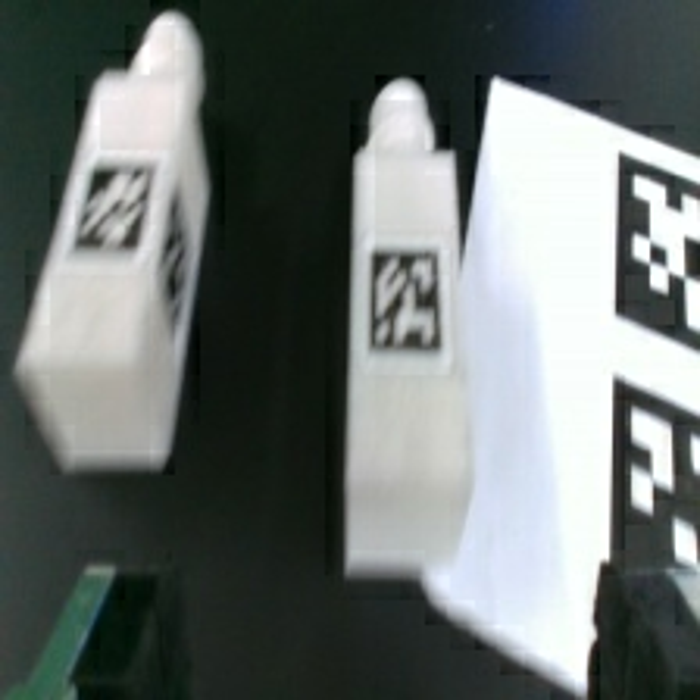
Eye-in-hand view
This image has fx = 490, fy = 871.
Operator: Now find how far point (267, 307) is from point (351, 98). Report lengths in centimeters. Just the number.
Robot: 6.8
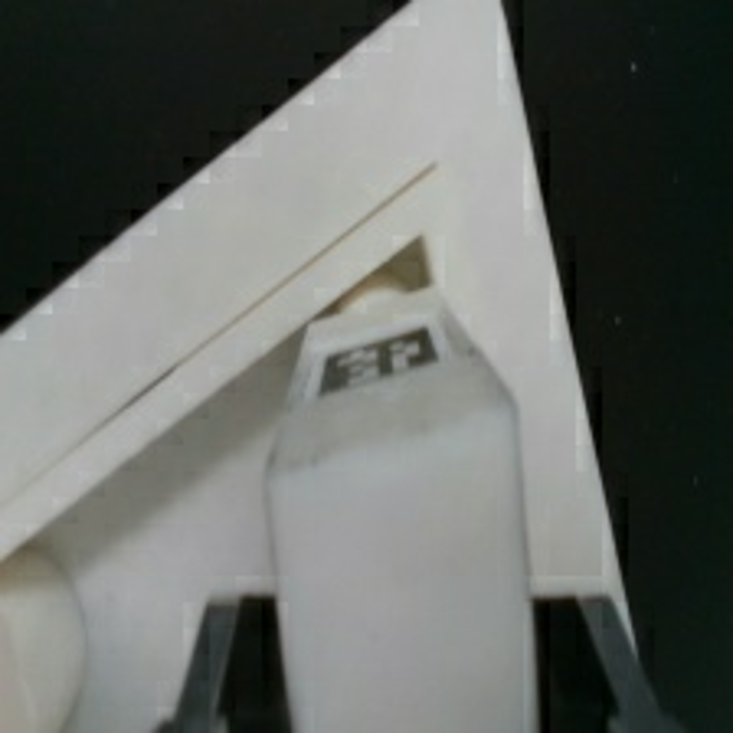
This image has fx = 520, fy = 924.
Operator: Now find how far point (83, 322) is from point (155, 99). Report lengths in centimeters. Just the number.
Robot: 4.3
